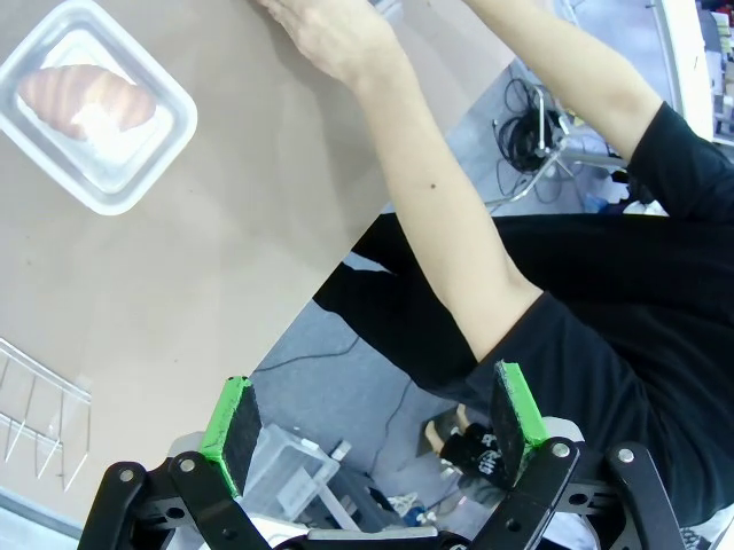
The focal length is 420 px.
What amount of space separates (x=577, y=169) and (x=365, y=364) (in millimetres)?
1689

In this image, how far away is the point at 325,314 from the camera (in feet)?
5.51

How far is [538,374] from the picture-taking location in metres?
0.34

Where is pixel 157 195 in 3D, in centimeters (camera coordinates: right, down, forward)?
(-21.5, -9.2, 38.7)

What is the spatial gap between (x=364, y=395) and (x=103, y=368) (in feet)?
5.31

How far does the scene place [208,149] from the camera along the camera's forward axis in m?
0.40

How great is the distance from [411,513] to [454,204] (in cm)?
266.1

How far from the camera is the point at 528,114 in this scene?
188.7 centimetres

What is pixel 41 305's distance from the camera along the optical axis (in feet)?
1.12

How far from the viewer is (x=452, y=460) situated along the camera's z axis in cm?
222.8

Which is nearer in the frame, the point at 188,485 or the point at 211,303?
the point at 188,485

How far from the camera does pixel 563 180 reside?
2.19m

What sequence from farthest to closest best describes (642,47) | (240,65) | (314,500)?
1. (642,47)
2. (314,500)
3. (240,65)

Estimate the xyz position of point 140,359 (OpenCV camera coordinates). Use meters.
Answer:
(-0.259, 0.086, 0.424)

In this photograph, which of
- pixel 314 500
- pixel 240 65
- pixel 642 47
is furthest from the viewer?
pixel 642 47

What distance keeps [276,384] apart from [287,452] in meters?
0.33

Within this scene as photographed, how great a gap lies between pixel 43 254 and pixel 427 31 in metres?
0.55

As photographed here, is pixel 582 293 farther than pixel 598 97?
Yes

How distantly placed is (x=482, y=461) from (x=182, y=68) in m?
2.37

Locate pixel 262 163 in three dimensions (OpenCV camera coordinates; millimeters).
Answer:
(-116, -134, 441)

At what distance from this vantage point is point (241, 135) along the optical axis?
0.42 metres

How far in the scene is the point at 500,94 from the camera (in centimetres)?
175.2

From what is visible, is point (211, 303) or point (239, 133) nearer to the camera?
point (239, 133)
